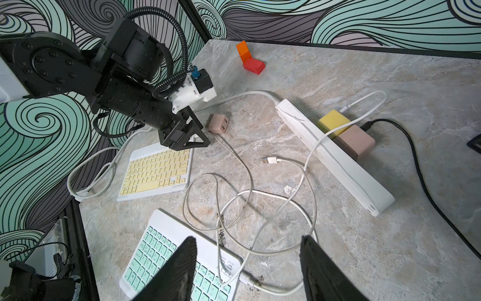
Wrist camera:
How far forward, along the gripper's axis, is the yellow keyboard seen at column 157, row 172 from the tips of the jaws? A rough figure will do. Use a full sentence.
The approach depth from the fingertips to the yellow keyboard seen at column 157, row 172 is about 31 centimeters.

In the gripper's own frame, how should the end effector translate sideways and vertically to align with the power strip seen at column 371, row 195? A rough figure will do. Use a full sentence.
To line the gripper up with the power strip seen at column 371, row 195 in its own frame, it should move 15 centimeters to the right and 5 centimeters down.

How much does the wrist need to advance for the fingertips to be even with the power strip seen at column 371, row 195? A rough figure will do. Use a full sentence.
For the fingertips to be even with the power strip seen at column 371, row 195, the arm must advance 10 centimeters.

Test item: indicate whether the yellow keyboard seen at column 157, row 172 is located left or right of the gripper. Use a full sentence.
To line up with the yellow keyboard seen at column 157, row 172, the gripper must shift left.

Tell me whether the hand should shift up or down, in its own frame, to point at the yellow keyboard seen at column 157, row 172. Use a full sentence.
In the gripper's frame, the vertical direction toward the yellow keyboard seen at column 157, row 172 is down.

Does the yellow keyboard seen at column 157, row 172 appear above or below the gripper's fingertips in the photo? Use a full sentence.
The yellow keyboard seen at column 157, row 172 appears above the gripper's fingertips in the photo.

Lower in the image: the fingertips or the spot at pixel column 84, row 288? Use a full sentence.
In the image, the spot at pixel column 84, row 288 appears lower than the fingertips.

